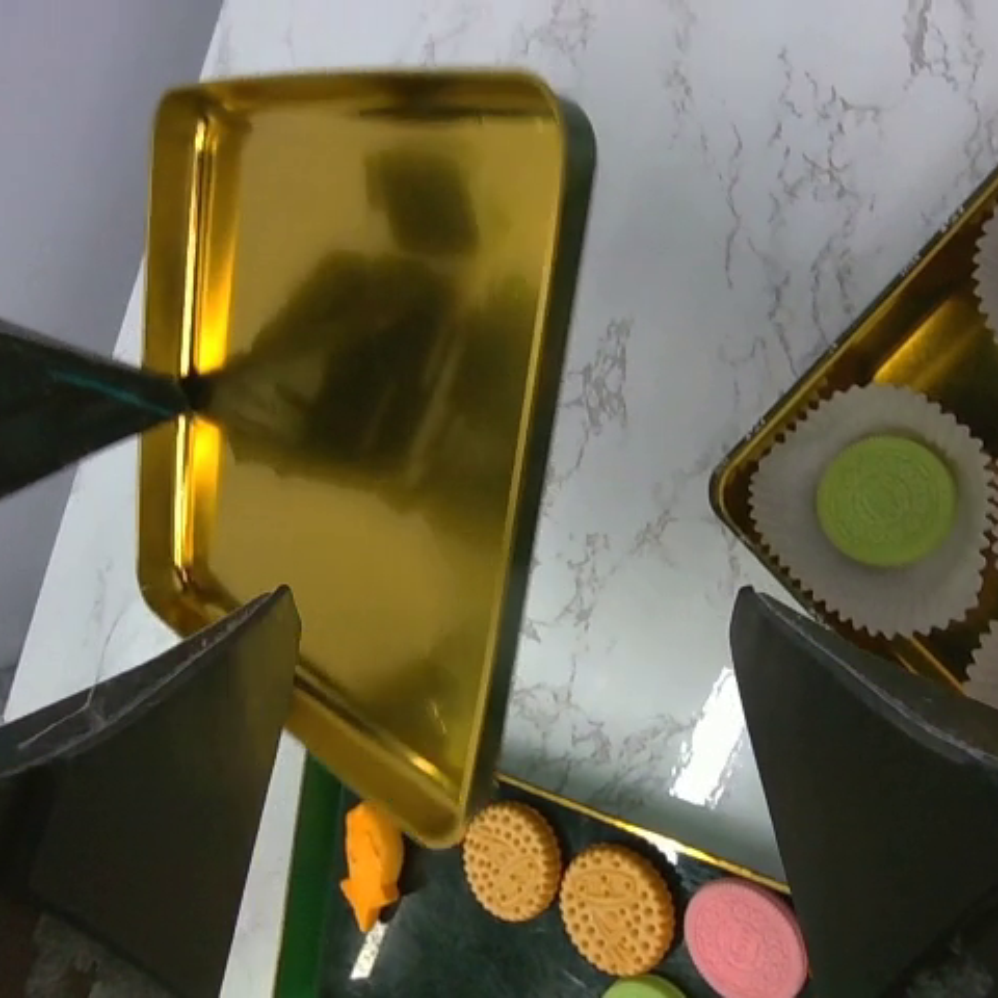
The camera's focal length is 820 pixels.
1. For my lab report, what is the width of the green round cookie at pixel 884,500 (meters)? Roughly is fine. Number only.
0.04
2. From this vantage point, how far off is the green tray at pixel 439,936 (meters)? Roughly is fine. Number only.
0.38
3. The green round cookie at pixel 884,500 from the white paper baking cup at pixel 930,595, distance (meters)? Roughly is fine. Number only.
0.04
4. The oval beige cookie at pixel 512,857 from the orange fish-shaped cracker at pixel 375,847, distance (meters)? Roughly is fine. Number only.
0.08
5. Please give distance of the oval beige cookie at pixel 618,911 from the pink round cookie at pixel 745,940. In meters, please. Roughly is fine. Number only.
0.05
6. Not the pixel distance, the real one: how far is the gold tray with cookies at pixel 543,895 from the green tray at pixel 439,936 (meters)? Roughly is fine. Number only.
0.08
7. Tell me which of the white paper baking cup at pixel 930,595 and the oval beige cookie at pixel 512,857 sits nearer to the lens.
white paper baking cup
